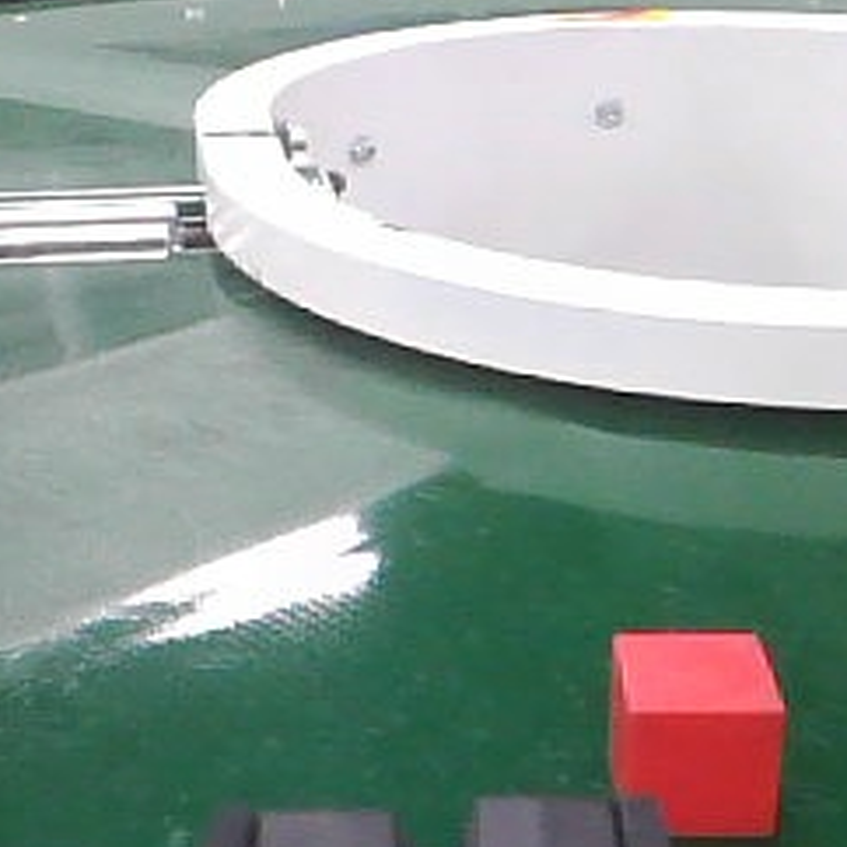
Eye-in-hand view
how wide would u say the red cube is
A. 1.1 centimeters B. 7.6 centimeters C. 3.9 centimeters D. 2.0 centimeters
C
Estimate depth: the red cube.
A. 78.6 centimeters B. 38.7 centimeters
B
